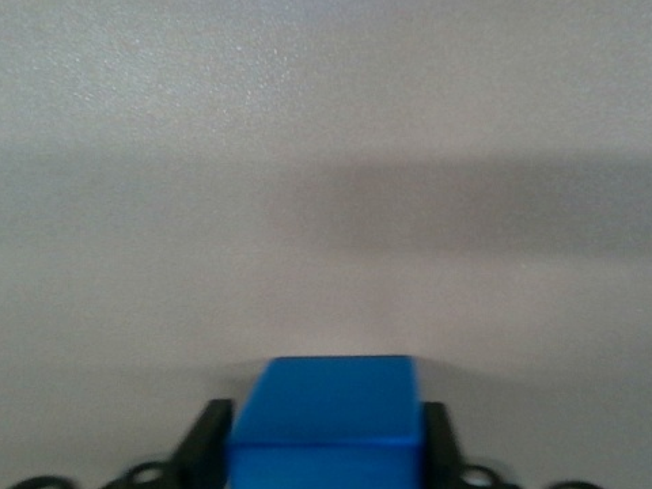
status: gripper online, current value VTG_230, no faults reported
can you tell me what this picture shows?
a blue block between the black fingers of a gripper, with a plain greyish surface and some soft shadows behind it.
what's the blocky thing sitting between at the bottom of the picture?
it's between two black gripper fingers.
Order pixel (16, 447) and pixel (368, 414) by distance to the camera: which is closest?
Pixel (368, 414).
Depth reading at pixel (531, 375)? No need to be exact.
16 cm.
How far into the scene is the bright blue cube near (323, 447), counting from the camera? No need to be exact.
13 cm.
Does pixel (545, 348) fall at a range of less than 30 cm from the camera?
Yes.
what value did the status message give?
VTG_230
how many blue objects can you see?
there's just one blue object.
